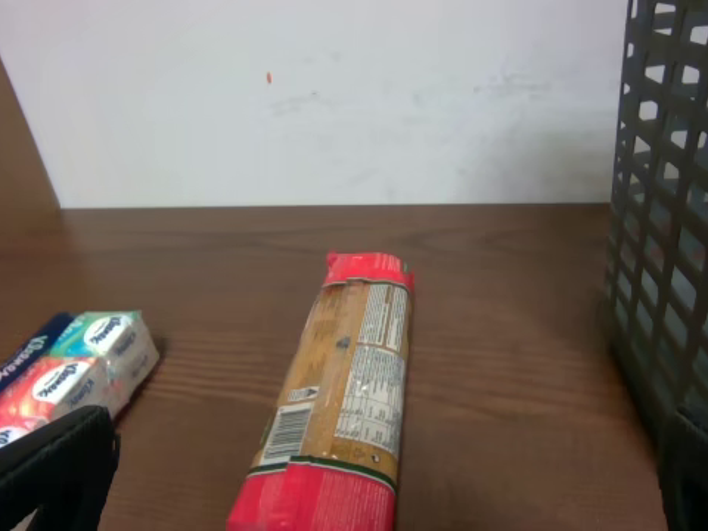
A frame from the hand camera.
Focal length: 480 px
- Estimate the camera's range to the spot at pixel x=593, y=280. Measure in centimetres.
- 45.3 cm
- I'm checking: the spot at pixel x=65, y=227 further than 44 cm from the camera? Answer yes or no.
- Yes
- Estimate how far from the lens the spot at pixel x=403, y=393 is. Measure in centimetres.
- 32.8 cm
- The spot at pixel x=70, y=111 — depth, in centimetres?
- 62.4 cm
- Identify whichever of the spot at pixel x=331, y=494 and the spot at pixel x=429, y=424 lies farther from the camera.
- The spot at pixel x=429, y=424
- the depth at the spot at pixel x=683, y=317, in centimetres?
- 23.8 cm
- Measure the spot at pixel x=70, y=111 to the spot at pixel x=65, y=227, straight line. Measure in centimetres.
- 15.6 cm
- Not the pixel distance, the real one: how far is the spot at pixel x=403, y=393 from the spot at pixel x=331, y=494, in centimetres?
- 9.7 cm
